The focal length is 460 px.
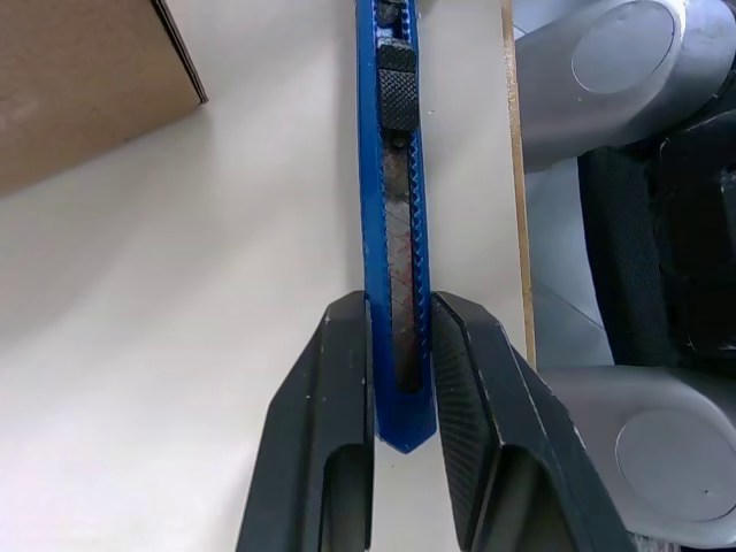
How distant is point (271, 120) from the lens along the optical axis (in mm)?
117

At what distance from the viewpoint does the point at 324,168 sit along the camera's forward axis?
0.381 feet

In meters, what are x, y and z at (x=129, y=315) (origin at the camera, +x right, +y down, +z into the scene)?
(-0.058, 0.009, 0.110)

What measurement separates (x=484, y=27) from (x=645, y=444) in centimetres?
22.8

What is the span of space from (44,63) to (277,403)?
6.8 centimetres

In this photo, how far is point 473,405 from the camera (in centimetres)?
6.6

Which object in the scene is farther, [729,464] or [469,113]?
[729,464]

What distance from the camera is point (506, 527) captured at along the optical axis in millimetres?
63

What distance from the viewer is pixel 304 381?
0.07m

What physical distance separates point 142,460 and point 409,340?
2.80 inches

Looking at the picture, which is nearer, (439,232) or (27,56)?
(27,56)

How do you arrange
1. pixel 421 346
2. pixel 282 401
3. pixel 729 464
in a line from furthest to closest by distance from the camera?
1. pixel 729 464
2. pixel 421 346
3. pixel 282 401

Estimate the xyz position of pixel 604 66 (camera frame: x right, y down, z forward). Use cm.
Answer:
(12.8, -11.4, 24.1)

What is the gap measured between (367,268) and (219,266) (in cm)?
4.0

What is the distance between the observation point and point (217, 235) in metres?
0.11

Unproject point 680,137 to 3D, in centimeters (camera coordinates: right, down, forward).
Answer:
(17.0, -7.6, 24.2)

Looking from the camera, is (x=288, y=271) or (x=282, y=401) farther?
(x=288, y=271)

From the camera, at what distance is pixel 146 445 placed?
108 millimetres

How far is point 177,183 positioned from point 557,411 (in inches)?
3.90

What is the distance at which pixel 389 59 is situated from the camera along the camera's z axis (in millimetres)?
101

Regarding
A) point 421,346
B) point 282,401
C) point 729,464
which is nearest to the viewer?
point 282,401

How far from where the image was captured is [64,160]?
3.98 inches
